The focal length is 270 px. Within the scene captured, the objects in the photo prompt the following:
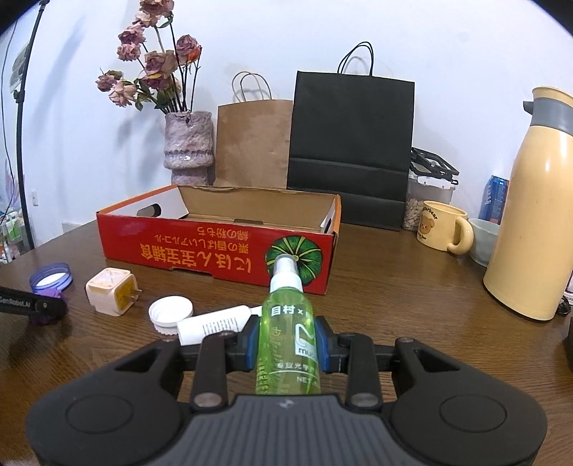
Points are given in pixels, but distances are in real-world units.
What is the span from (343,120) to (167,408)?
552 mm

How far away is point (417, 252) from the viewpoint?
425mm

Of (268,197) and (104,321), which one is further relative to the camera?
(268,197)

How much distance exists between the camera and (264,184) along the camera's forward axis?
0.602 m

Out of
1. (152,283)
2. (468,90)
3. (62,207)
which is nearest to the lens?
(152,283)

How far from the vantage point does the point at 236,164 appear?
615 mm

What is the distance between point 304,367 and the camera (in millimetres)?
103

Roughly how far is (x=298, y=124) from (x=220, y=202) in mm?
228

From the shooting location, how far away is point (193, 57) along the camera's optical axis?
0.383 m

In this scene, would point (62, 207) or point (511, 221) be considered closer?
point (511, 221)

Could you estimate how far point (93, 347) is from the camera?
0.177m

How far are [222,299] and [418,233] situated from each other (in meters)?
0.405

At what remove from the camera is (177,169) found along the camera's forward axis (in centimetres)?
59.4

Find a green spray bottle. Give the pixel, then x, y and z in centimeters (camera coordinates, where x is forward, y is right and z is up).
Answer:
(287,337), at (11.5, 0.0, -3.5)

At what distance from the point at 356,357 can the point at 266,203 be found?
1.421 ft

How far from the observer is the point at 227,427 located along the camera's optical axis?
0.046 metres

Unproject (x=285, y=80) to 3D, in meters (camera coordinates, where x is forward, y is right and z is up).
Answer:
(0.562, -0.006, 0.450)

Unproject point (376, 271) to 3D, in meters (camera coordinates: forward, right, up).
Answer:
(0.349, 0.121, -0.017)
